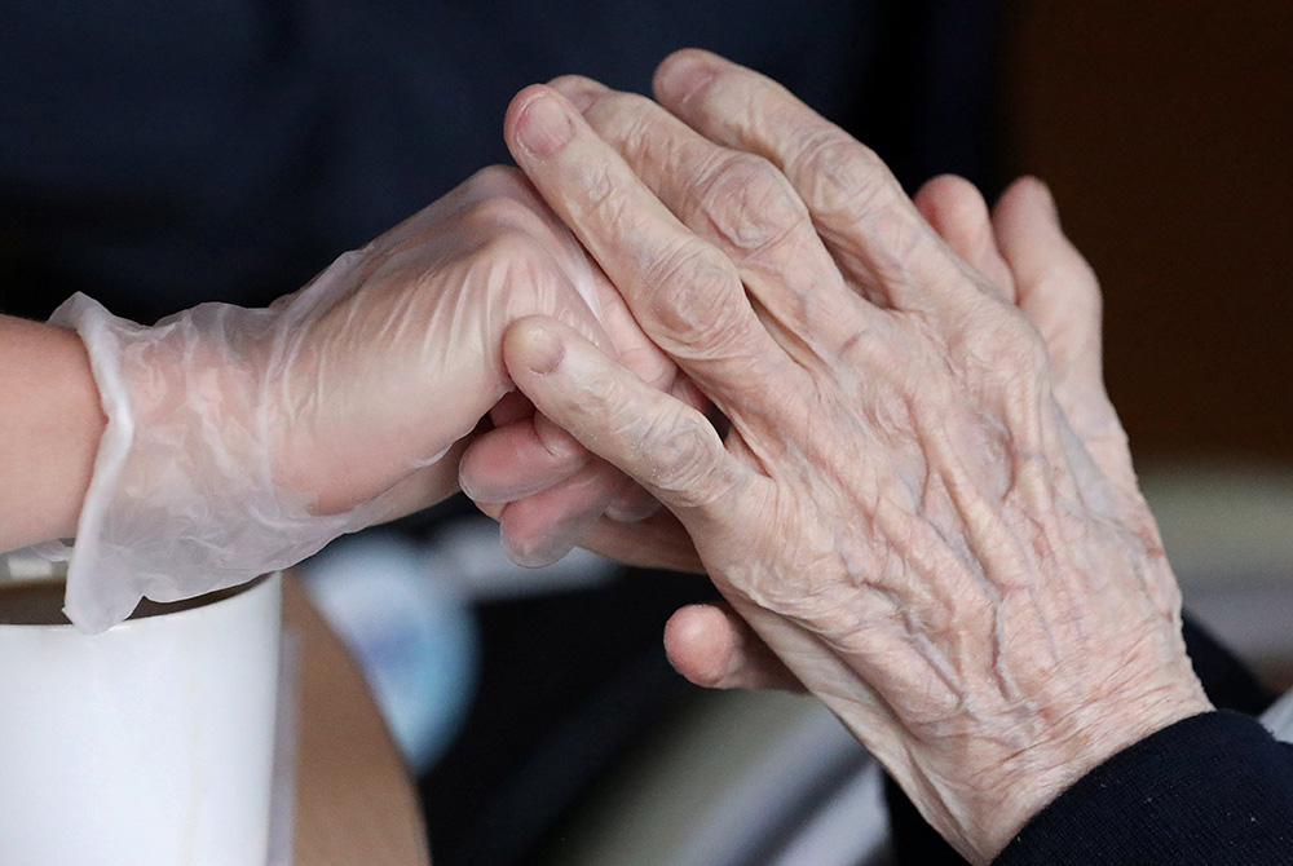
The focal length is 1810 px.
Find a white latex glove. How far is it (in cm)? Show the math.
Position in the image: (332, 401)
Edge pixels: (48, 551), (601, 277)
Size in pixels = √((601 - 48)² + (551 - 277)²) = 617 px
Actual size ≈ 14.5 cm
Depth = focal length × actual size / size in pixels = 1810 × 14.5 / 617 = 42.5 cm
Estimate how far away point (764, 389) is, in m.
0.466
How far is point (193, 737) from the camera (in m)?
0.387
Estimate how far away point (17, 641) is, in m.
0.368
